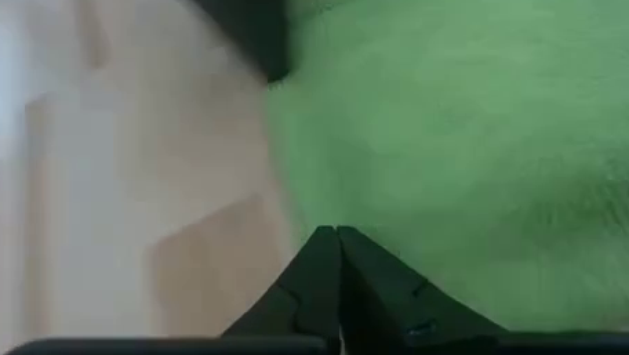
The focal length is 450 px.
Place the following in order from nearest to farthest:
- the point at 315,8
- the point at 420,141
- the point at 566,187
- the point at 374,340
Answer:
the point at 374,340 < the point at 566,187 < the point at 420,141 < the point at 315,8

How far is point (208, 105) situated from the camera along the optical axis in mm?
162

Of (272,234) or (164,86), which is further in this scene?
(164,86)

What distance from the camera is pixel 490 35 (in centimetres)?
14.6

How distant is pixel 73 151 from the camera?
0.547 feet

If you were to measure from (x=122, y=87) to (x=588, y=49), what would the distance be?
167 millimetres

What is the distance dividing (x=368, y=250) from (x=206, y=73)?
11.3 centimetres

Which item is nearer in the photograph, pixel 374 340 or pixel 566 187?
pixel 374 340

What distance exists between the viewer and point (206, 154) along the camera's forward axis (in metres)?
0.150

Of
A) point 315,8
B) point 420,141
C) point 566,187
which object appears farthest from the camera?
point 315,8

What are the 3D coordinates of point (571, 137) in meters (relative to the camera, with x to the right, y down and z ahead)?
(0.066, -0.010, 0.118)

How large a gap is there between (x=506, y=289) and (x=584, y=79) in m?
0.066

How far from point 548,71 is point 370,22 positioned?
6.3 centimetres

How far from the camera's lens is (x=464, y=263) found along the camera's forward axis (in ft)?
0.360

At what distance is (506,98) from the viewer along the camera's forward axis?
0.429 feet

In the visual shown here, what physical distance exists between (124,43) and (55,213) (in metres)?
0.087

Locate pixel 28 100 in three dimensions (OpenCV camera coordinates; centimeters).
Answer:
(-12.9, -3.5, 19.2)

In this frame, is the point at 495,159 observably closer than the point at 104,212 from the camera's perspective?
Yes

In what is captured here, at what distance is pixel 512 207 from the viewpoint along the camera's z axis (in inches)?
4.42

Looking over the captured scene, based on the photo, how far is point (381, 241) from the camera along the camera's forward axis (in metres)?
0.119

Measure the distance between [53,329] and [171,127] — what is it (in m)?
0.075

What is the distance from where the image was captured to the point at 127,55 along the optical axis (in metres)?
0.192

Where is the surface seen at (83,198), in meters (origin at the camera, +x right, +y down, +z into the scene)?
(-0.081, 0.007, 0.152)
